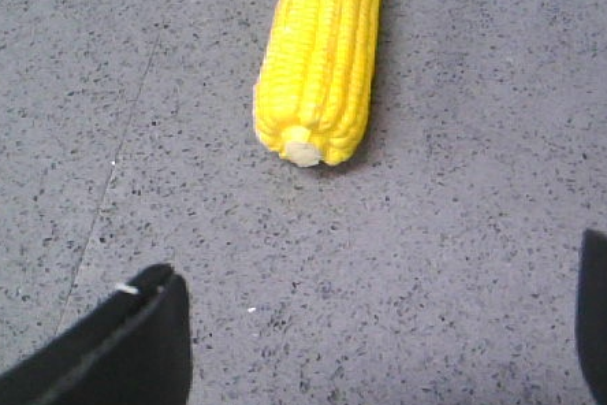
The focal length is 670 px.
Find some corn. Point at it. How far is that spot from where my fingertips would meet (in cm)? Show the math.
Where the fingertips would meet: at (391, 308), depth: about 11.7 cm
Corn: at (316, 71), depth: about 28.3 cm
Forward = object depth - fingertip depth = 28.3 - 11.7 = 16.6 cm
Right of the fingertips: about -2.7 cm
Down from the fingertips: about -5.4 cm
Total distance = sqrt(forward^2 + right^2 + down^2) = sqrt(16.6^2 + (-2.7)^2 + (-5.4)^2) = 17.7 cm
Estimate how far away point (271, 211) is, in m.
0.29
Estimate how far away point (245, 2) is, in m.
0.37
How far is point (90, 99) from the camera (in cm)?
32.5
